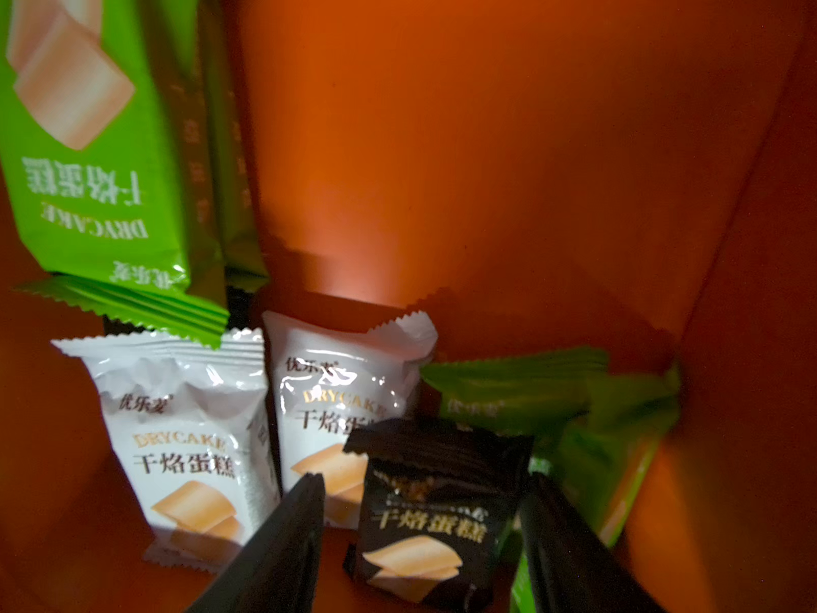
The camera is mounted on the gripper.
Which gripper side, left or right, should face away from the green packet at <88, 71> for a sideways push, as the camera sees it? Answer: Right
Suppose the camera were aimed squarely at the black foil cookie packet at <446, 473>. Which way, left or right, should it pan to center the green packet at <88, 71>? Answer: Left
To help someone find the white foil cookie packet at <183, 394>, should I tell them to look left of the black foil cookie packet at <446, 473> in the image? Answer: Yes
